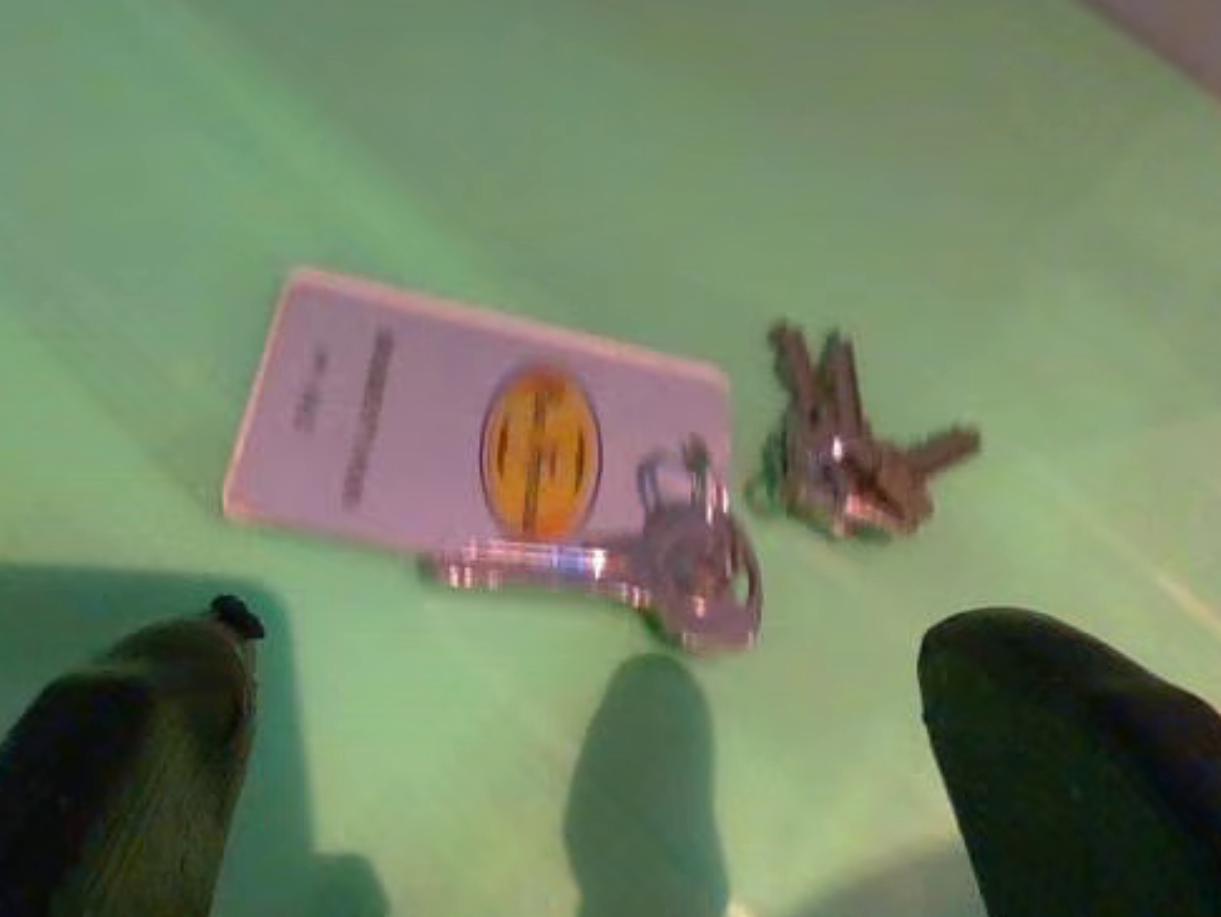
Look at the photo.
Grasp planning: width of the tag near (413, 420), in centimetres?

~7.1 centimetres

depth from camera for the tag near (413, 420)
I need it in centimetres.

~18.2 centimetres

